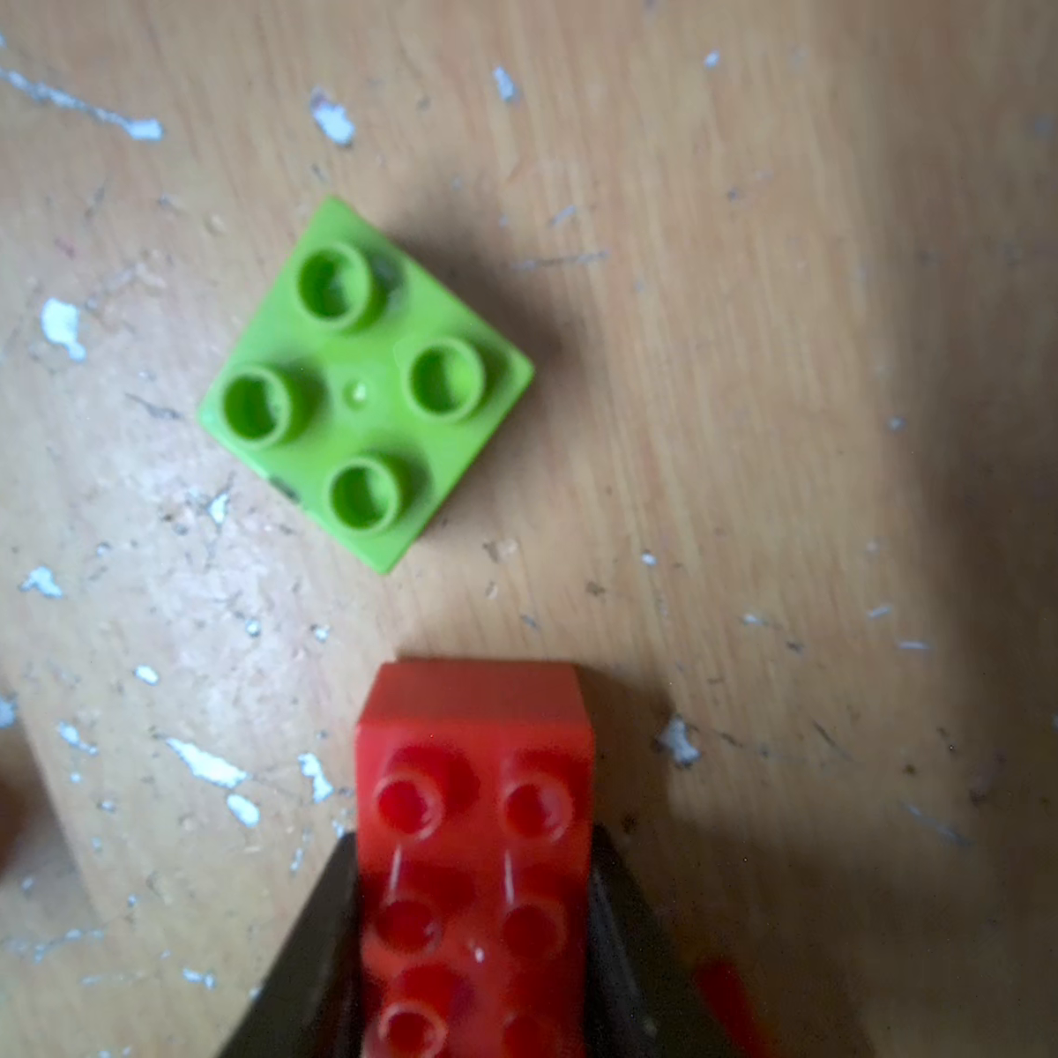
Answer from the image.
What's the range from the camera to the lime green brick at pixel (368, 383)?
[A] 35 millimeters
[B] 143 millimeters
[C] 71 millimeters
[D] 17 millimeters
[C]
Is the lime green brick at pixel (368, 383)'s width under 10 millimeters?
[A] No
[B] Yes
[A]
